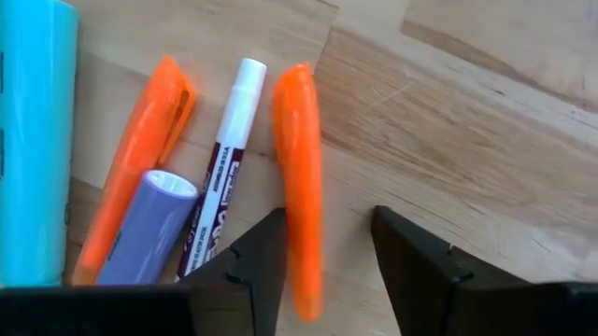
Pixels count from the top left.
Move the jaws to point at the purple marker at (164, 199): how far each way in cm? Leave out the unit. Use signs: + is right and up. -5.2, 1.6
